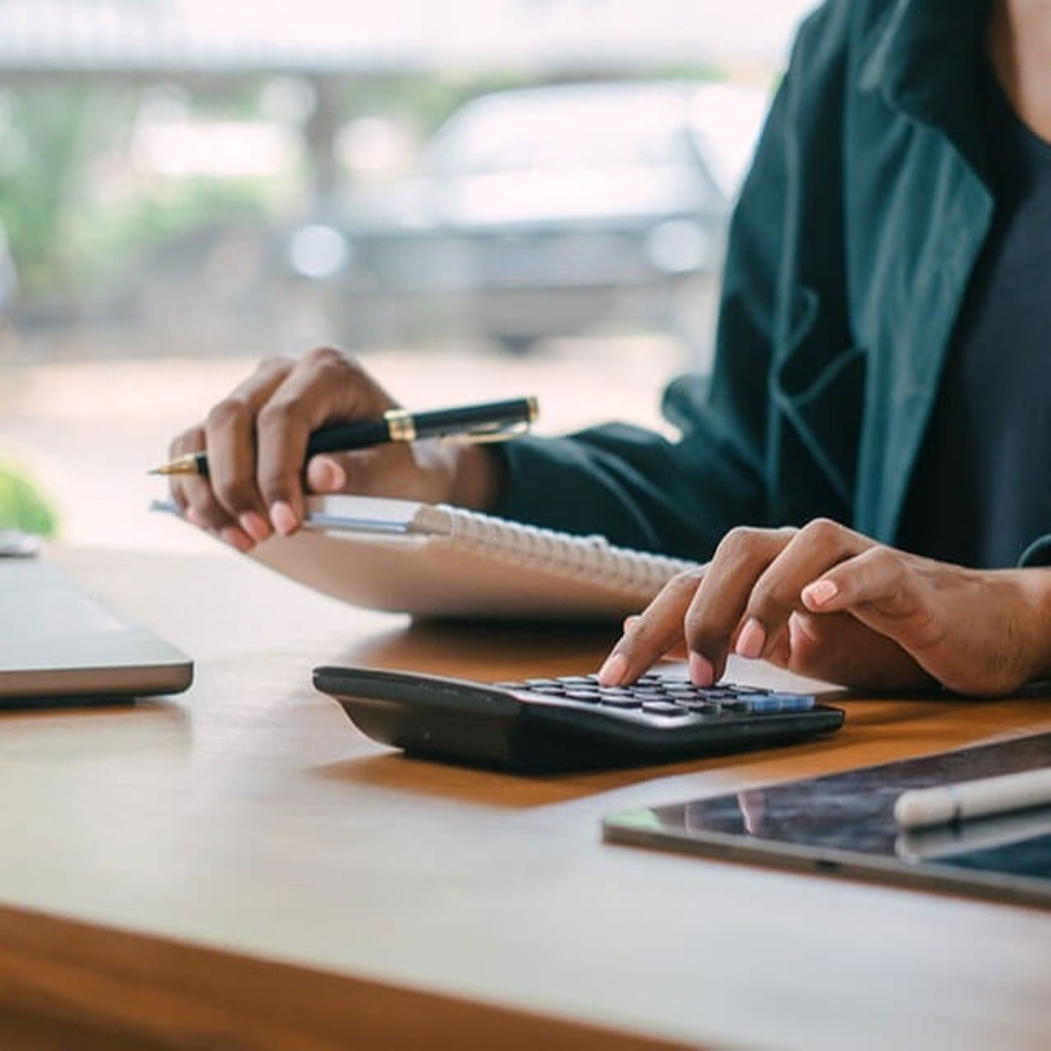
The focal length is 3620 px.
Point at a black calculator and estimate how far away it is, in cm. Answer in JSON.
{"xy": [571, 717], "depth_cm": 99.3}
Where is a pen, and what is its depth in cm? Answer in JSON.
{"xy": [400, 430], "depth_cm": 131.1}
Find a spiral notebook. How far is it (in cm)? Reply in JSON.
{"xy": [462, 564], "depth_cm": 122.2}
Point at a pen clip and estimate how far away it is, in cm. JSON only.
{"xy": [489, 433], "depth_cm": 135.6}
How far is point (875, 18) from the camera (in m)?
1.473
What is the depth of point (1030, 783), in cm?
92.9
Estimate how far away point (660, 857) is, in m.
0.916
